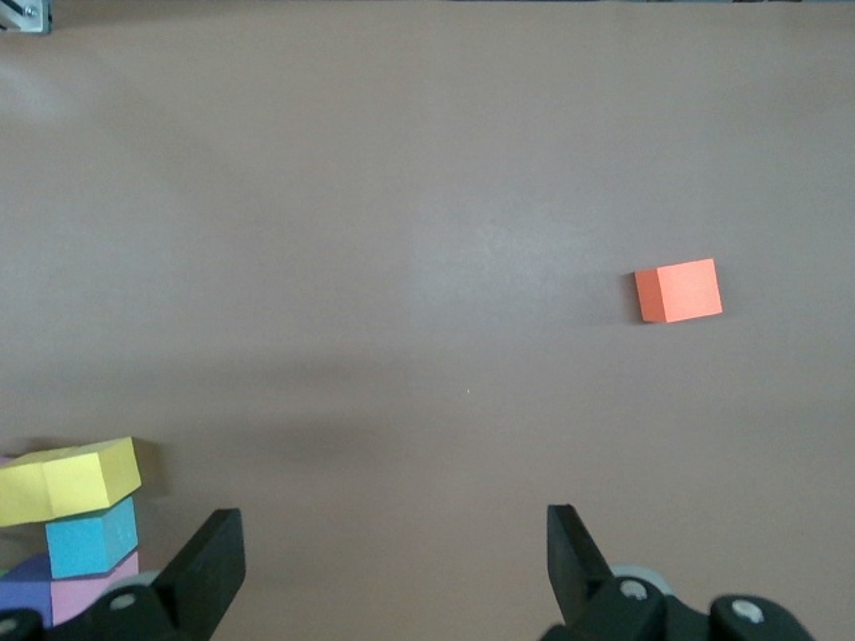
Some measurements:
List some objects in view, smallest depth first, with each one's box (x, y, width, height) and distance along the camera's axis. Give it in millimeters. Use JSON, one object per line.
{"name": "yellow cube", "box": [0, 459, 53, 67], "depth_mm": 534}
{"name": "yellow cube", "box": [43, 438, 99, 80], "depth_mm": 534}
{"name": "light blue cube", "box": [45, 497, 93, 83], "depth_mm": 536}
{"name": "orange cube", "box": [635, 258, 88, 65], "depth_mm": 541}

